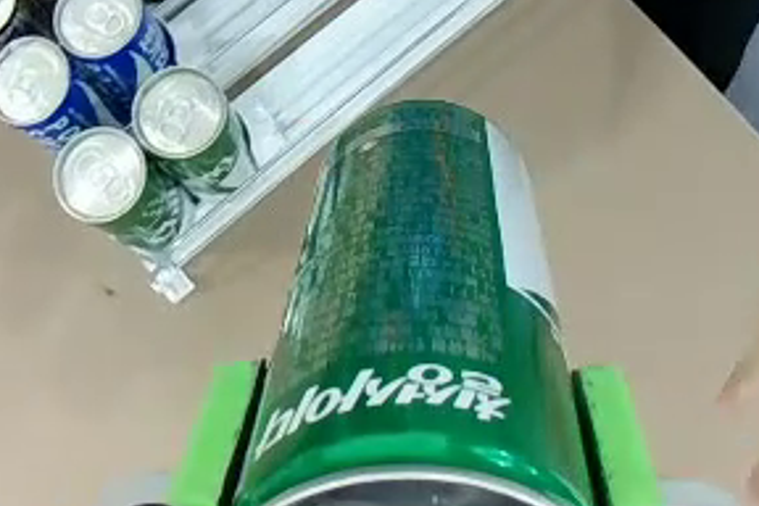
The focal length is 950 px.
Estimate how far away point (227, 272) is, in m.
0.618
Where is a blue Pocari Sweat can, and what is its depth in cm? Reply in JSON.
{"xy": [119, 43], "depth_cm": 50.7}
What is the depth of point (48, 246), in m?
0.622
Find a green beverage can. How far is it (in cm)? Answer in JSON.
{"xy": [106, 183], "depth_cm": 48.9}
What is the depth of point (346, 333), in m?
0.124
